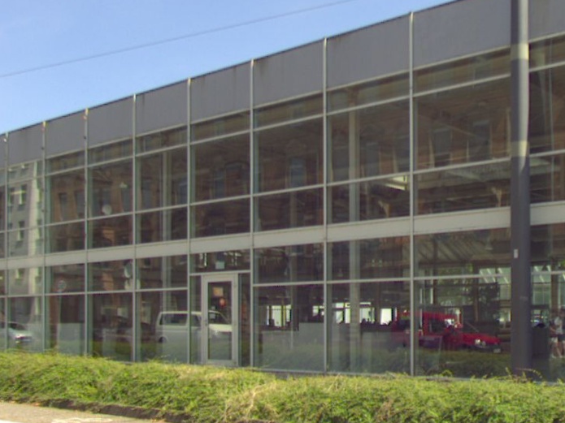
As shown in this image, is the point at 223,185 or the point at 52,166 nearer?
the point at 52,166

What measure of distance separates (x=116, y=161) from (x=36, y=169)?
409 cm

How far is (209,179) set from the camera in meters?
27.0

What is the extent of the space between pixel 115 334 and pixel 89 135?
21.0 feet

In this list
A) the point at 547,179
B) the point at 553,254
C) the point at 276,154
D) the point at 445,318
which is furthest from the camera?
the point at 553,254

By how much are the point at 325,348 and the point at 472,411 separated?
9.10 metres

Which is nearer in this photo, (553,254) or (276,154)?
(276,154)

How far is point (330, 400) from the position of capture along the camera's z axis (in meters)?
10.2

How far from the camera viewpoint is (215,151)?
2382 centimetres

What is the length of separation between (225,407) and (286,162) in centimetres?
1533

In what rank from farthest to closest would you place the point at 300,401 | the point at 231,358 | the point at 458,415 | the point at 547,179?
1. the point at 547,179
2. the point at 231,358
3. the point at 300,401
4. the point at 458,415

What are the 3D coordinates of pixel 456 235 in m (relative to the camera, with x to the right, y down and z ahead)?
(3.19, 0.42, 14.73)

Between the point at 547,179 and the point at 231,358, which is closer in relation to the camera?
the point at 231,358

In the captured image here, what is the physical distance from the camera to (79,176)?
2773cm

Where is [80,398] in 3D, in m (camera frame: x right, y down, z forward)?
(-3.46, 3.12, 13.86)

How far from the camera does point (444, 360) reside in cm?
1952

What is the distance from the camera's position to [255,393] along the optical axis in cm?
1161

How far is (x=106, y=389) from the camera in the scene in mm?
13428

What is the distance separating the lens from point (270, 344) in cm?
1889

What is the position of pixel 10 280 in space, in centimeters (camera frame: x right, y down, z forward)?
(-901, 228, 2745)

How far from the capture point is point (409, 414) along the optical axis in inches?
364

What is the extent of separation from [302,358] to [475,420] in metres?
9.84

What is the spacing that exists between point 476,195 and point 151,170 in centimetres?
1199
